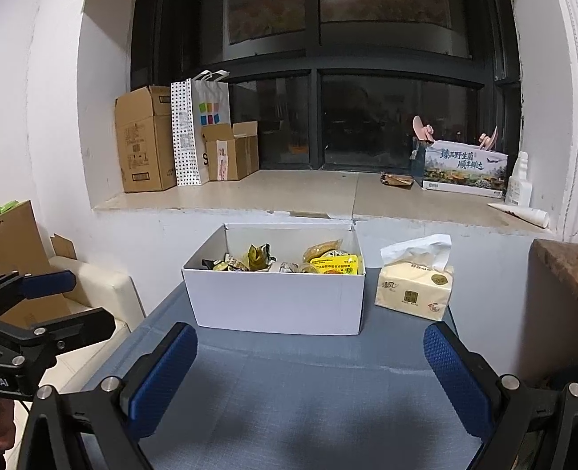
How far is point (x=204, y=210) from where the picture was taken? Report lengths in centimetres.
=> about 68.6 cm
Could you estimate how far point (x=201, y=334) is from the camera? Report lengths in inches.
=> about 17.5 in
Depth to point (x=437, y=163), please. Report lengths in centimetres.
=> about 75.1 cm
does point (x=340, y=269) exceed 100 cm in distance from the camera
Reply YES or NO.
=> NO
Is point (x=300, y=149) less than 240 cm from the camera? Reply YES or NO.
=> YES
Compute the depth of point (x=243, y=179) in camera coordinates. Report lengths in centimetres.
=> about 99.8 cm
